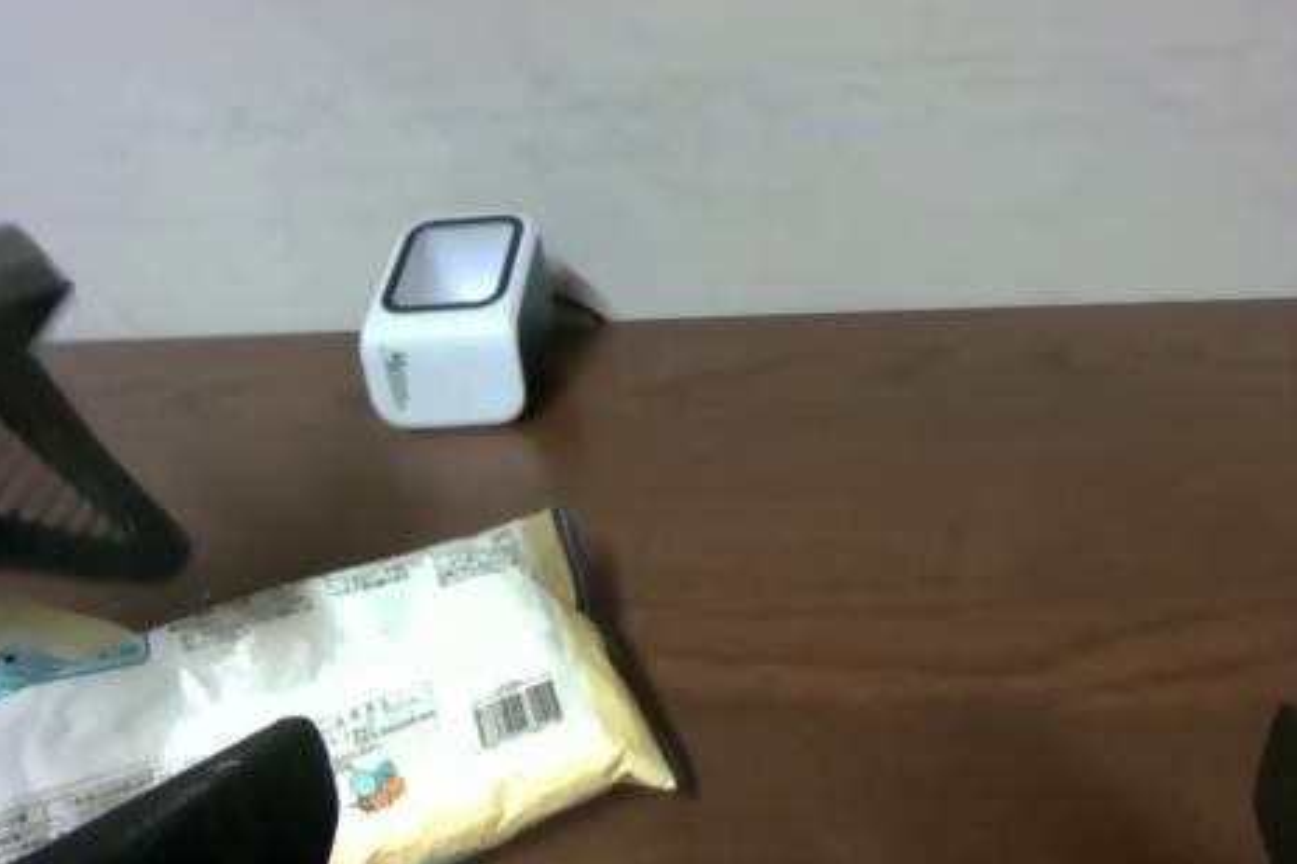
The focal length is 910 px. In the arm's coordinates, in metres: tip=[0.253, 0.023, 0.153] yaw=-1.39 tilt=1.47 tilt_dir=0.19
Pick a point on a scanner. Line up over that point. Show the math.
Scanner: at (457, 322)
Where the gripper would land: below the image
Gap right in the image ≈ -0.180 m
Gap up in the image ≈ 0.379 m
Image right, in the arm's axes = (cos(yaw), sin(yaw)) = (cos(-1.39), sin(-1.39)) = (0.180, -0.984)
Image up, in the arm's axes = (-sin(yaw), cos(yaw)) = (0.984, 0.180)
Move = gap right × image right + gap up × image up = -0.180 × (0.180, -0.984) + 0.379 × (0.984, 0.180) = (0.341, 0.245) m
Target = tip + move = (0.253, 0.023) + (0.341, 0.245) = (0.594, 0.268) m
Length of the move = √(0.341² + 0.245²) = 0.420 m
Lined up to begin with (within 0.02 m)? 0.420 ≥ 0.02, so no
